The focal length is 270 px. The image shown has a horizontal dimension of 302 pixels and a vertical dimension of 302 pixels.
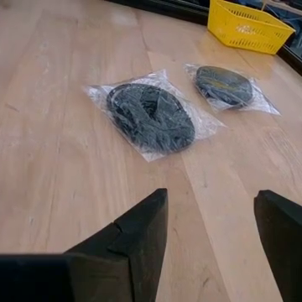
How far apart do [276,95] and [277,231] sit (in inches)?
13.99

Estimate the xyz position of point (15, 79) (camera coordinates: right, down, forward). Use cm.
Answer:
(-12.1, -6.5, 26.3)

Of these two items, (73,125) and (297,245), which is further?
(73,125)

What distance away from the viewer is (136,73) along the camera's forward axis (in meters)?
0.330

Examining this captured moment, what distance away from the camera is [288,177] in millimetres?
242

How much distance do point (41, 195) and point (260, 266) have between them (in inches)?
5.65

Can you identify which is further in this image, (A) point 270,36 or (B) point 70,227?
(A) point 270,36

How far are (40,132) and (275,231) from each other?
0.186 m

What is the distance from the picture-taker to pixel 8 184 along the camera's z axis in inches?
6.92

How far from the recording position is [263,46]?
52.3 cm

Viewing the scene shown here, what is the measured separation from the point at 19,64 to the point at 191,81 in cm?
19.3

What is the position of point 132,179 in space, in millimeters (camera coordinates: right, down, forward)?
(-13, 20, 200)

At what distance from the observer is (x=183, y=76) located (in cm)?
35.7

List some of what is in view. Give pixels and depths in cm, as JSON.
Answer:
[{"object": "discs", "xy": [151, 113], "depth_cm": 25.6}]

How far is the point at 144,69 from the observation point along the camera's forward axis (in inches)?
13.57

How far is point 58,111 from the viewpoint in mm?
241

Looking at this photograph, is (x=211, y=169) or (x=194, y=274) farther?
(x=211, y=169)

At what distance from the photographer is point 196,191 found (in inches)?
8.00
